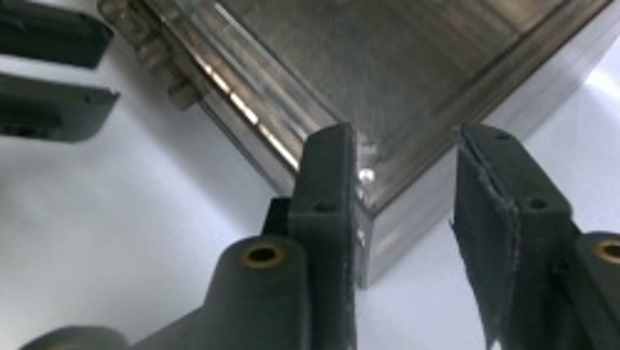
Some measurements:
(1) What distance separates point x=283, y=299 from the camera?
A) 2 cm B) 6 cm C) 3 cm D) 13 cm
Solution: B
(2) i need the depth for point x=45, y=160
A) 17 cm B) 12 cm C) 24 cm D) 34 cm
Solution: C
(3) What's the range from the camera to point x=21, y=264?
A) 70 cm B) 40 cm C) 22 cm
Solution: C
